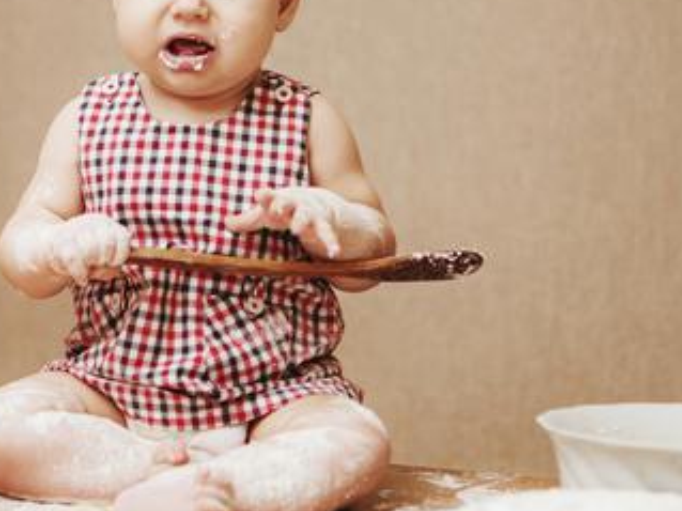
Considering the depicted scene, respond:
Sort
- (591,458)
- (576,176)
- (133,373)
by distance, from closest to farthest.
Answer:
(591,458) → (133,373) → (576,176)

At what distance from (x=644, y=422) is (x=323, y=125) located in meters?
0.36

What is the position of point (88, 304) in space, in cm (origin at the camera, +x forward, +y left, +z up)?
(116, 22, -4)

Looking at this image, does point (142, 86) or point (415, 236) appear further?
point (415, 236)

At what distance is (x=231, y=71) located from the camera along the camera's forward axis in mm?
1118

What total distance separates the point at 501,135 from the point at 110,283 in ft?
2.35

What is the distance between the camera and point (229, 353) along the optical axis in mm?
1109

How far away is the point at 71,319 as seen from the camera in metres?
1.92

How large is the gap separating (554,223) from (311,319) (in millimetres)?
644

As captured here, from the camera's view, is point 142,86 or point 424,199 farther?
point 424,199

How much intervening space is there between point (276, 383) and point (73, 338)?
19 cm

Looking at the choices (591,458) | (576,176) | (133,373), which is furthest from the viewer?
(576,176)

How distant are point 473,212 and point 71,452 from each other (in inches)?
33.9

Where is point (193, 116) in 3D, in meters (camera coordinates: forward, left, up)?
(1.16, 0.13, 0.12)

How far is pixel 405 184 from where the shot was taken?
178 cm

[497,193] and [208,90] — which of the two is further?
[497,193]

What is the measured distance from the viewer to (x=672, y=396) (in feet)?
5.56

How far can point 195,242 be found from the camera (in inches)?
44.5

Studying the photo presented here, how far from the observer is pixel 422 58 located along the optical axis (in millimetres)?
1750

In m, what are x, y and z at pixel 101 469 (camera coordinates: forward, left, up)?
(0.99, 0.18, -0.16)

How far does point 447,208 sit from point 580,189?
166mm

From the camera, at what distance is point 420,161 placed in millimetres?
1765

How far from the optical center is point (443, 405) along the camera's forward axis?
1782 mm
